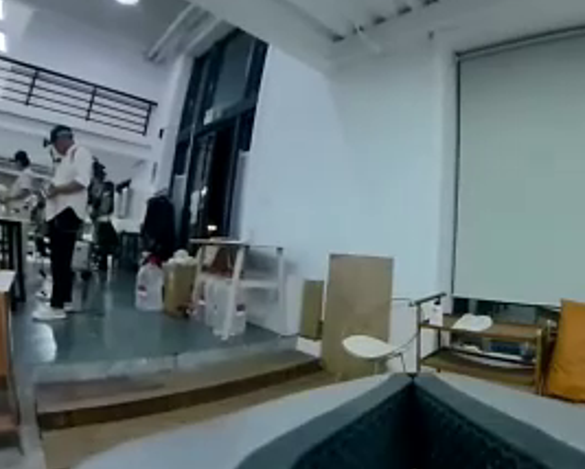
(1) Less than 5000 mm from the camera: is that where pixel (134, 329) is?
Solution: Yes.
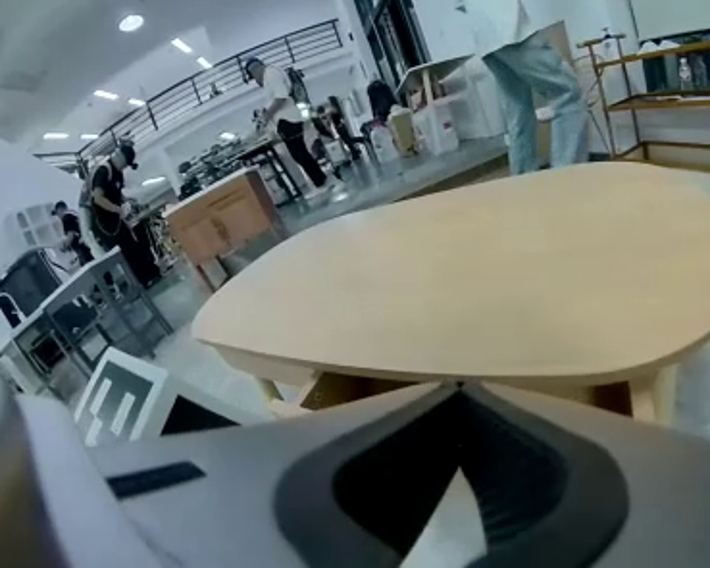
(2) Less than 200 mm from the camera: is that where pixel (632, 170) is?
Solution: No.
